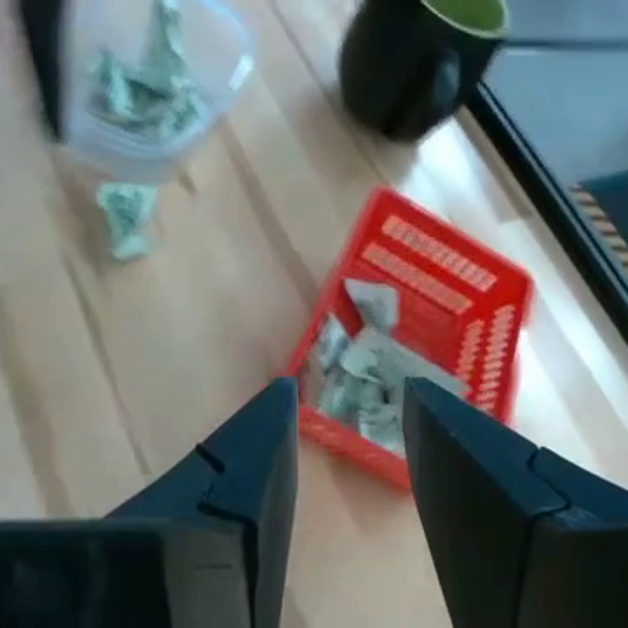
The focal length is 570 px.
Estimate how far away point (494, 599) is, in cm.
7.2
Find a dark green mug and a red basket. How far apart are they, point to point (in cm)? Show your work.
Dark green mug: at (417, 61), depth ~ 36.9 cm
Red basket: at (365, 375), depth ~ 31.1 cm
Offset across the image ~ 20.1 cm
Depth offset = 36.9 - 31.1 = 5.8 cm
Distance = sqrt(offset across the image**2 + depth offset**2) = sqrt(20.1**2 + 5.8**2) = 20.9 cm
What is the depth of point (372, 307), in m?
0.348
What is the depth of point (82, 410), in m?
0.270
